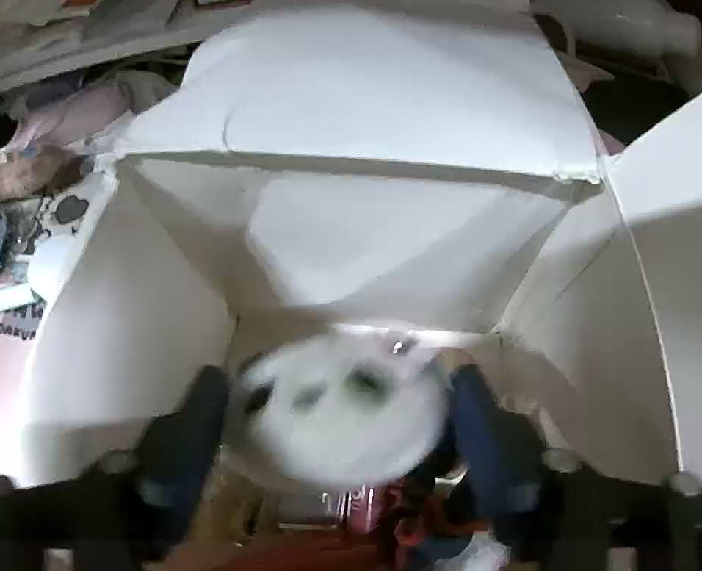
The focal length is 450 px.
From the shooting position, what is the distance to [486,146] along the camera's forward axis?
109 millimetres

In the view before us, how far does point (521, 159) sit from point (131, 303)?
13.1cm

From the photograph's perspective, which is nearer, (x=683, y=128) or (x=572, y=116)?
(x=683, y=128)

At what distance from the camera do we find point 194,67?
0.492 ft

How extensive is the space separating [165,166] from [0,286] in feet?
0.78

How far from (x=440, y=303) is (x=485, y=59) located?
108mm

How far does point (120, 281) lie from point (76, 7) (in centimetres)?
26.4

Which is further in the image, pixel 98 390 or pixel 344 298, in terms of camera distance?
pixel 344 298

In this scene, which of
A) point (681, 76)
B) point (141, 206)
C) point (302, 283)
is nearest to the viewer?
point (141, 206)

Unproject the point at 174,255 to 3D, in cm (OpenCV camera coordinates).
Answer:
(-6.9, -1.1, 16.7)

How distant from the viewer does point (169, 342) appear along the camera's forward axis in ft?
0.54

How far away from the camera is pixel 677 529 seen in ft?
0.17

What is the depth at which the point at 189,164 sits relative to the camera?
12.9 cm

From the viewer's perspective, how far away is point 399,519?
0.16 m

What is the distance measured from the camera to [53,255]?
0.21 meters

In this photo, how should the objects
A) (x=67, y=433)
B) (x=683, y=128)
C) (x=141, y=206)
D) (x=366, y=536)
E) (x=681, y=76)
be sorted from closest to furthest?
(x=683, y=128), (x=67, y=433), (x=141, y=206), (x=366, y=536), (x=681, y=76)

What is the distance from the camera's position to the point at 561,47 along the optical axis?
247mm

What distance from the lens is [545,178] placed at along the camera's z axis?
0.11 m

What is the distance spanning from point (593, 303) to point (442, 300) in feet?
0.28

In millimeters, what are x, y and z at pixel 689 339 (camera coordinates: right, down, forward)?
(71, 13, 74)

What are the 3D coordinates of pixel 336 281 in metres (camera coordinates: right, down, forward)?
(-0.006, -0.002, 0.192)

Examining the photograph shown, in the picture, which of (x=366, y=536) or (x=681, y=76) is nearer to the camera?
(x=366, y=536)

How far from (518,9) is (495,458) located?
0.683 feet
